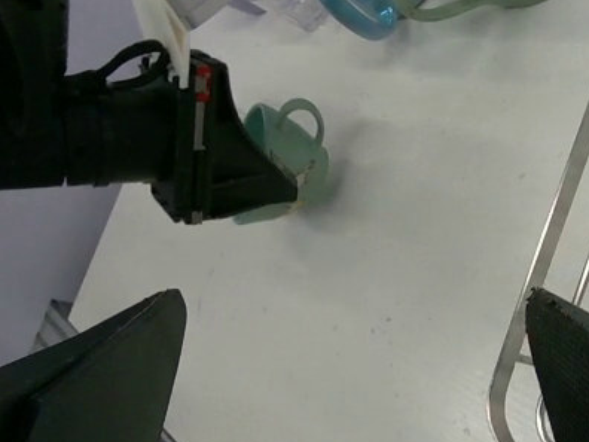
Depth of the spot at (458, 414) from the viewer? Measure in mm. 349 mm
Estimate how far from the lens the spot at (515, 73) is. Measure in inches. 15.3 in
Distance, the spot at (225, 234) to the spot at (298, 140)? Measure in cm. 17.6 cm
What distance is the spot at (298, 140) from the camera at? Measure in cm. 43.7 cm
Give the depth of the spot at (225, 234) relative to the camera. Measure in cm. 58.2 cm
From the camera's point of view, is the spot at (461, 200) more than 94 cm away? No
